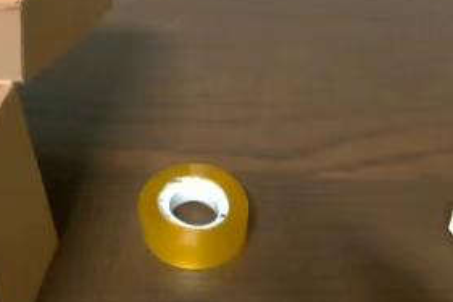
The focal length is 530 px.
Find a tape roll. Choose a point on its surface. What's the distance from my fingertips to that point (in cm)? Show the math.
Where the fingertips would meet: at (242, 301), depth ≈ 9.5 cm
Tape roll: at (189, 246), depth ≈ 24.9 cm
Forward = object depth - fingertip depth = 24.9 - 9.5 = 15.4 cm
Right of the fingertips ≈ -2.5 cm
Down from the fingertips ≈ 3.0 cm
Total distance = √(forward² + right² + down²) = √(15.4² + (-2.5)² + 3.0²) = 15.9 cm
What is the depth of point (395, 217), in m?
0.28
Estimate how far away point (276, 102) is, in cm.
36.0
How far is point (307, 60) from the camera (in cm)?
40.1
